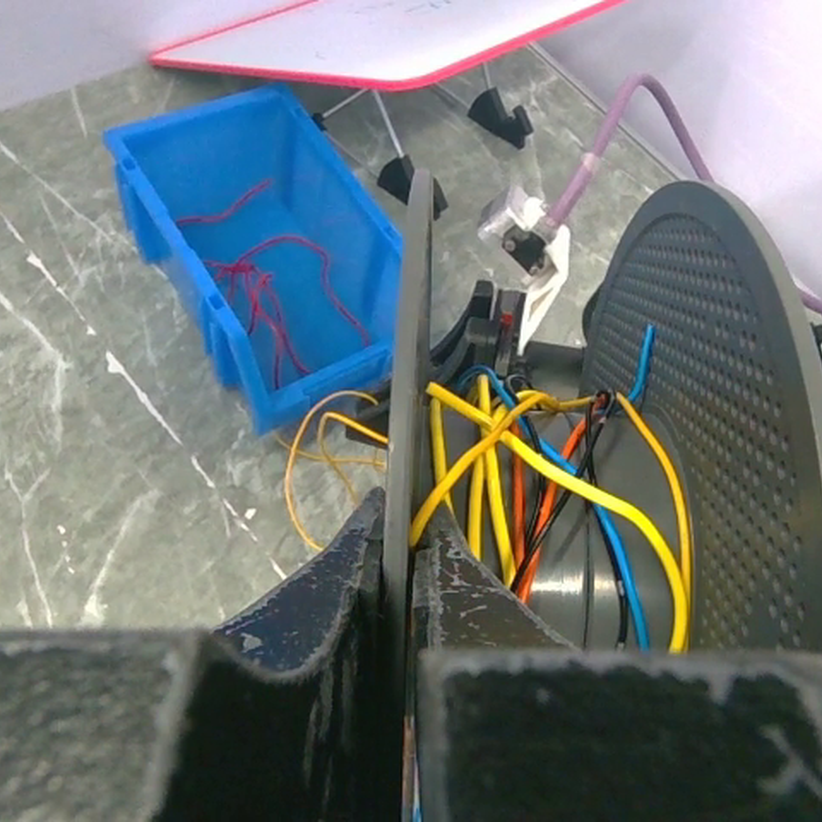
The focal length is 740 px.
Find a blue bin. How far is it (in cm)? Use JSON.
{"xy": [199, 154], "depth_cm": 59.9}
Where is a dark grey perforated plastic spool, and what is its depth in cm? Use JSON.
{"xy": [697, 281], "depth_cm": 15.7}
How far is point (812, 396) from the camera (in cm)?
11.5
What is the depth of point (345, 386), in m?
0.569
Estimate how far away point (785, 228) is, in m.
0.822
